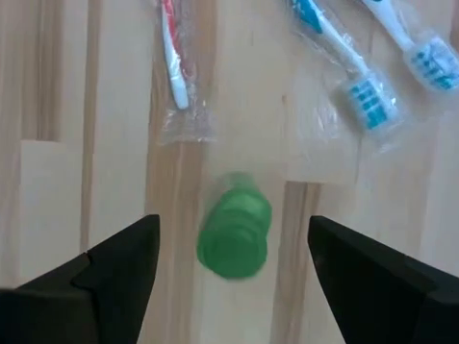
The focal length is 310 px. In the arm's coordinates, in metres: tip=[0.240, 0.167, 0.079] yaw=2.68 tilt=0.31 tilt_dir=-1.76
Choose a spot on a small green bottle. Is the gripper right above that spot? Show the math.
Small green bottle: at (231, 246)
Spot straight below the gripper: (235, 227)
Gap right in the image ≈ -0.002 m
Gap up in the image ≈ -0.008 m
Image right, in the arm's axes = (cos(yaw), sin(yaw)) = (cos(2.68), sin(2.68)) = (-0.895, 0.445)
Image up, in the arm's axes = (-sin(yaw), cos(yaw)) = (-0.445, -0.895)
Move = gap right * image right + gap up * image up = -0.002 * (-0.895, 0.445) + (-0.008) * (-0.445, -0.895) = (0.005, 0.006) m
New position = tip + move = (0.240, 0.167) + (0.005, 0.006) = (0.245, 0.173) m
Length of the move = sqrt(0.005^2 + 0.006^2) = 0.008 m
Lined up (within 0.02 m)? 0.008 < 0.02, so yes
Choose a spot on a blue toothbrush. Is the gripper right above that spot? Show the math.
Blue toothbrush: at (370, 94)
Spot straight below the gripper: (235, 227)
Gap right in the image ≈ 0.078 m
Gap up in the image ≈ 0.060 m
Image right, in the arm's axes = (cos(yaw), sin(yaw)) = (cos(2.68), sin(2.68)) = (-0.895, 0.445)
Image up, in the arm's axes = (-sin(yaw), cos(yaw)) = (-0.445, -0.895)
Move = gap right * image right + gap up * image up = 0.078 * (-0.895, 0.445) + 0.060 * (-0.445, -0.895) = (-0.097, -0.019) m
New position = tip + move = (0.240, 0.167) + (-0.097, -0.019) = (0.143, 0.148) m
Length of the move = sqrt((-0.097)^2 + (-0.019)^2) = 0.099 m
Lined up (within 0.02 m)? 0.099 >= 0.02, so no
